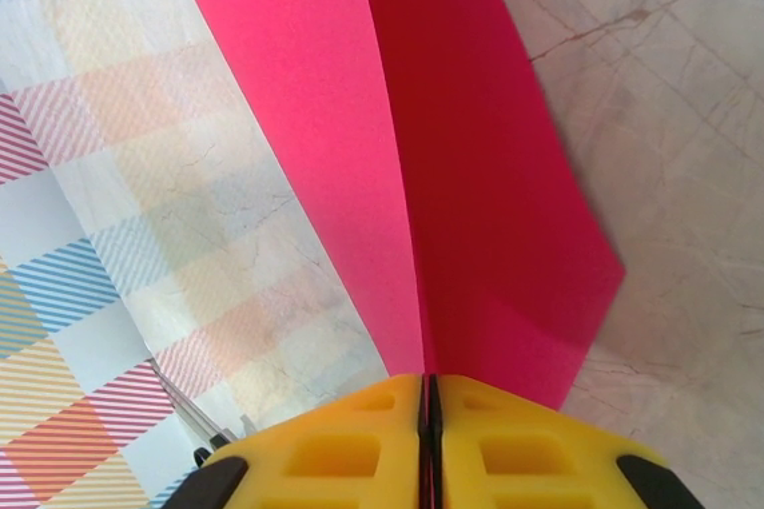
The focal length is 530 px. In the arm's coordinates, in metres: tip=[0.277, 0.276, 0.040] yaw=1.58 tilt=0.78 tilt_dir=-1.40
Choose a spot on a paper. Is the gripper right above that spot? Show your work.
Paper: at (441, 146)
Going straight down, the gripper lands at: (482, 352)
Gap right in the picture ≈ -0.013 m
Gap up in the picture ≈ 0.039 m
Picture right, in the arm's axes = (cos(yaw), sin(yaw)) = (cos(1.58), sin(1.58)) = (-0.009, 1.000)
Picture up, in the arm's axes = (-sin(yaw), cos(yaw)) = (-1.000, -0.009)
Move = gap right · picture right + gap up · picture up = -0.013 · (-0.009, 1.000) + 0.039 · (-1.000, -0.009) = (-0.039, -0.013) m
New position = tip + move = (0.277, 0.276) + (-0.039, -0.013) = (0.238, 0.263) m
Distance to move = √((-0.039)² + (-0.013)²) = 0.041 m
Lined up (within 0.02 m)? 0.041 ≥ 0.02, so no
